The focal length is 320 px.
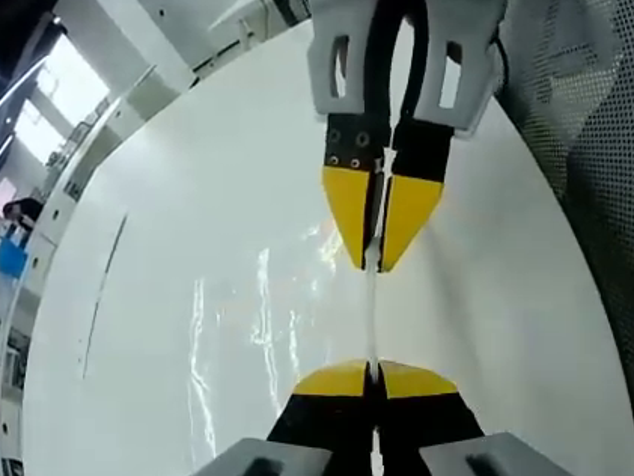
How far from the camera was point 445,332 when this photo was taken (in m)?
0.166

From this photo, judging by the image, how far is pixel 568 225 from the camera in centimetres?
15.2

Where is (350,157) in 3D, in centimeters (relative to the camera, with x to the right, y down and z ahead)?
(1.4, -3.5, 13.7)

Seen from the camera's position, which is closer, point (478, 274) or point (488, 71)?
point (488, 71)

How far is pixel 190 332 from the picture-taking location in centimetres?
27.3

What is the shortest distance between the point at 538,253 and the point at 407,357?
0.328ft

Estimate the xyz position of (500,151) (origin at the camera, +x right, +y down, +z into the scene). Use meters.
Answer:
(0.136, -0.064, 0.203)

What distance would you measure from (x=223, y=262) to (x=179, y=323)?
0.251 ft

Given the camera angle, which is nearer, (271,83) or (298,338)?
(298,338)

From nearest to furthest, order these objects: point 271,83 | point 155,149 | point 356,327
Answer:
point 356,327 → point 271,83 → point 155,149

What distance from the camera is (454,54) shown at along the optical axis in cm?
10.5

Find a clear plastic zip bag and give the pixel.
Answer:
(375, 311)

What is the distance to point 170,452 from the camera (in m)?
0.215

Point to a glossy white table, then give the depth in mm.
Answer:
(179, 348), 269 mm

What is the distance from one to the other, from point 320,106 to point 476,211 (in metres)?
0.127

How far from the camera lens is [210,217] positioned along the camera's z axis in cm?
34.9

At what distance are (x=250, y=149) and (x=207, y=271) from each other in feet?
0.543

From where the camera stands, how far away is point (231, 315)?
0.842 feet

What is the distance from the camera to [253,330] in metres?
0.236
